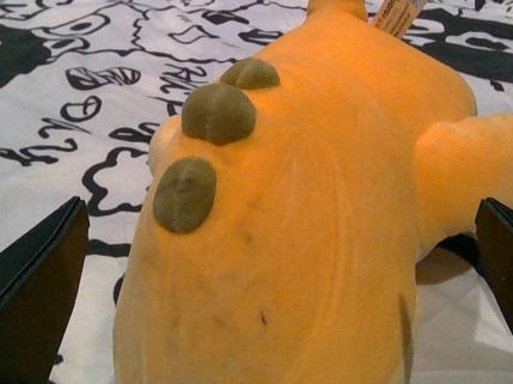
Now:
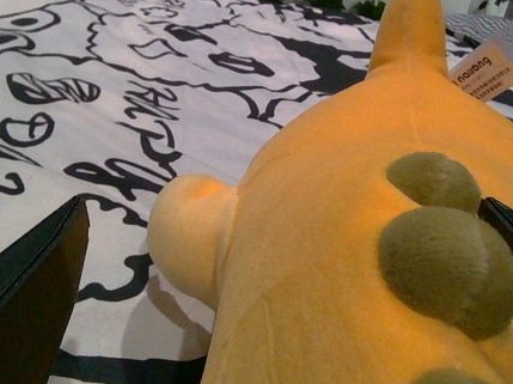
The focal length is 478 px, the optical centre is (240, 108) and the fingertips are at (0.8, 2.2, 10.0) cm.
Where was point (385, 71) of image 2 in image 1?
[309, 19]
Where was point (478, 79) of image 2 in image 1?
[395, 14]
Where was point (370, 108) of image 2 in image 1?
[276, 47]
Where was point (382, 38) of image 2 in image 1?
out of view
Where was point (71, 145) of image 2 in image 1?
[114, 116]
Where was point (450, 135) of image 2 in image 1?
[315, 56]
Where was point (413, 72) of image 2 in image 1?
[325, 16]
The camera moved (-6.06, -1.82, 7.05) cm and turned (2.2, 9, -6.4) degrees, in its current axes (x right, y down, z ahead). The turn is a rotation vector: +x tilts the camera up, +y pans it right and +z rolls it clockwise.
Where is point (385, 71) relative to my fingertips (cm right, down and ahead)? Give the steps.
Match in image 1: (309, 19)
Lens distortion: small
Without the rotation = (309, 19) rotated by (-2.2, -9, 6.4) degrees = (242, 43)
Parallax in x = 242 - 385 = -143 px
Pixels from centre = 242 - 240 = 2 px
Depth = (focal length * move right - pixels from centre * move ahead) / parallax = (478 * (-6.06) - 2 * 7.05) / (-143) = (-2896.68 - 14.1) / (-143) = -2910.78 / (-143) = 20.4 cm
Right of the camera = (x - centre x) * depth / focal length = (385 - 240) * 20.4 / 478 = 6.2 cm
Down from the camera = (y - centre y) * depth / focal length = (71 - 108) * 20.4 / 478 = -1.6 cm
Offset = (right, down, depth) - fingertips = (6.2, -1.6, 20.4) - (0.8, 2.2, 10.0) = (5.4, -3.8, 10.4) cm
Between the fingers? no
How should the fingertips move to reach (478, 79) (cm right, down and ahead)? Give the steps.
Match in image 1: (395, 14)
Lens distortion: small
Without the rotation = (395, 14) rotated by (-2.2, -9, 6.4) degrees = (323, 49)
Parallax in x = 323 - 478 = -155 px
Pixels from centre = 323 - 240 = 83 px
Depth = (focal length * move right - pixels from centre * move ahead) / parallax = (478 * (-6.06) - 83 * 7.05) / (-155) = (-2896.68 - 585.15) / (-155) = -3481.83 / (-155) = 22.5 cm
Right of the camera = (x - centre x) * depth / focal length = (478 - 240) * 22.5 / 478 = 11.2 cm
Down from the camera = (y - centre y) * depth / focal length = (79 - 108) * 22.5 / 478 = -1.4 cm
Offset = (right, down, depth) - fingertips = (11.2, -1.4, 22.5) - (0.8, 2.2, 10.0) = (10.4, -3.6, 12.5) cm
Between the fingers? no
